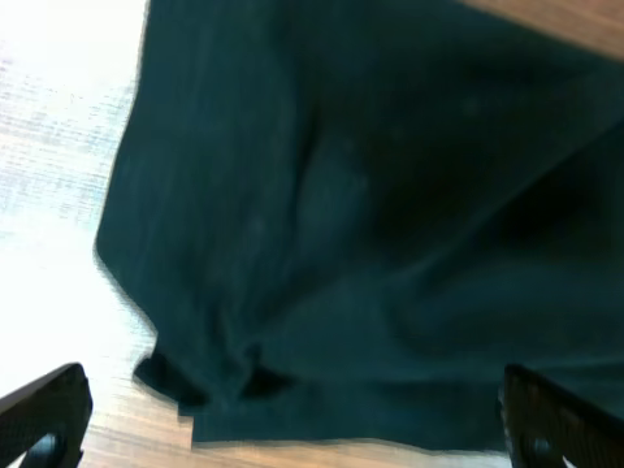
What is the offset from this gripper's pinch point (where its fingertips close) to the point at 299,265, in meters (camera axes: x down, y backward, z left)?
(-0.022, -0.058, 0.000)

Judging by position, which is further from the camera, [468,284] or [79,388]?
[468,284]

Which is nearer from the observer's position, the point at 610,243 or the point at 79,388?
the point at 79,388

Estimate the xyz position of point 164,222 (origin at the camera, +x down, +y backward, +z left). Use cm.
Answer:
(-0.4, -14.4, 5.1)

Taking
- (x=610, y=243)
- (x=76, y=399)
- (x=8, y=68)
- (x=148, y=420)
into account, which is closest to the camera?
(x=76, y=399)

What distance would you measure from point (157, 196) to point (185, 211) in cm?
1.0

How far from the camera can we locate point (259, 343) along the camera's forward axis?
0.521 ft

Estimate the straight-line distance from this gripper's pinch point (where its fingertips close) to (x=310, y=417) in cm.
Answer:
9.0

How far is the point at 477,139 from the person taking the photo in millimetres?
145

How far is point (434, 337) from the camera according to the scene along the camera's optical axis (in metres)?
0.16

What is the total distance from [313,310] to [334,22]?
97mm

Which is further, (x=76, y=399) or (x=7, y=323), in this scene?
(x=7, y=323)

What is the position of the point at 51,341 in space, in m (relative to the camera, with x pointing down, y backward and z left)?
(0.042, -0.161, 0.103)

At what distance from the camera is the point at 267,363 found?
6.40 inches

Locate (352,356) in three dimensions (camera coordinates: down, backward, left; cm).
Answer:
(4.7, -16.1, -1.5)

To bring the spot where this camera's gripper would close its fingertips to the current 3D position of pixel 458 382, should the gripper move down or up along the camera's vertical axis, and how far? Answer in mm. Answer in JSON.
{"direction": "down", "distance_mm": 26}

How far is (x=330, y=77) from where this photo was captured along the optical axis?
0.14 meters

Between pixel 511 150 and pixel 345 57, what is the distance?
0.06 m

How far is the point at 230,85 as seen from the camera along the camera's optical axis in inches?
5.21

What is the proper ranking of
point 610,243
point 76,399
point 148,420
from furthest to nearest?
point 148,420 > point 610,243 > point 76,399

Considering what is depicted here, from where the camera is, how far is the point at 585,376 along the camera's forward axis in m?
0.17

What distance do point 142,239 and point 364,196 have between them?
3.11 inches

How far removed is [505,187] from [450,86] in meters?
0.04

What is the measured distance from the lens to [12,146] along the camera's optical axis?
134 mm

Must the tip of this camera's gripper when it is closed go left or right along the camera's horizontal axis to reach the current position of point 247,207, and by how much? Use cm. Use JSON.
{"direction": "left", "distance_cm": 1.8}

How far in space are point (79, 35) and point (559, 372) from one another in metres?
0.21

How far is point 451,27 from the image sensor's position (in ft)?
0.44
